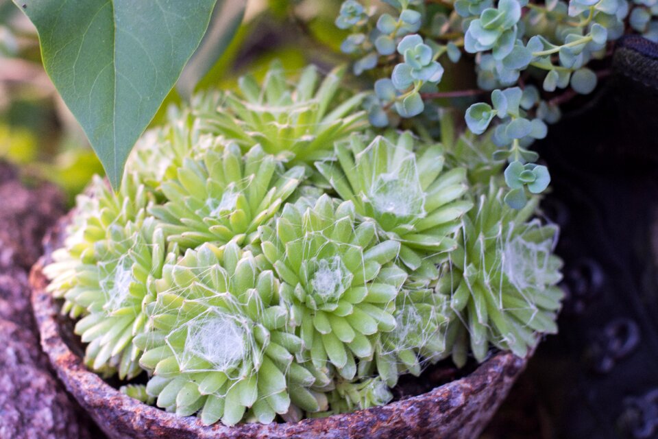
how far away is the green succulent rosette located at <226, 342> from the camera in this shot 0.209 meters
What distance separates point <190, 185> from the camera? 0.230 meters
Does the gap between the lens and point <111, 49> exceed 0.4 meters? no
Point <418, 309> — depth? 0.218 meters
